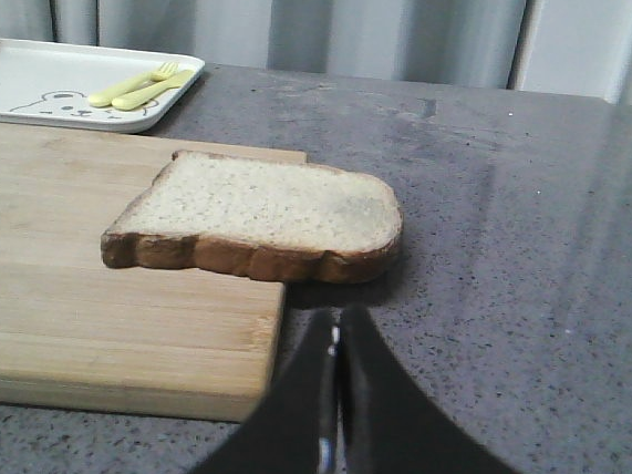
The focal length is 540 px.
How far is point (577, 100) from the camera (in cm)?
71.2
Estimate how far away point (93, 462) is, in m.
0.180
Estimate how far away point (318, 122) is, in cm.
53.1
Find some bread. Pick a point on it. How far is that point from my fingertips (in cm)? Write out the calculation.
Where the fingertips would meet: pixel (348, 349), depth ≈ 11.7 cm
Bread: pixel (260, 215), depth ≈ 27.6 cm
Forward = object depth - fingertip depth = 27.6 - 11.7 = 15.9 cm
Right of the fingertips ≈ -4.0 cm
Down from the fingertips ≈ -2.4 cm
Distance = √(forward² + right² + down²) = √(15.9² + (-4.0)² + (-2.4)²) = 16.6 cm
